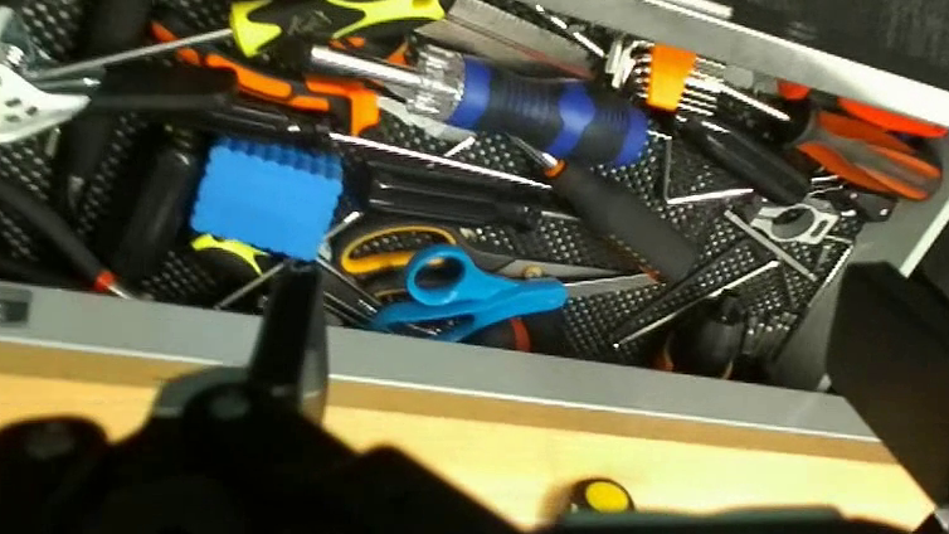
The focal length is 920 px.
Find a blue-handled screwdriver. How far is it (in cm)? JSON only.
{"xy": [575, 122], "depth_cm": 44.8}
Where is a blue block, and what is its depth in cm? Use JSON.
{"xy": [273, 185], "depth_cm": 43.4}
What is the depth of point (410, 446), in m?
0.430
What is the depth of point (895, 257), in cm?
57.4
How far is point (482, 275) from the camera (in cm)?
50.8
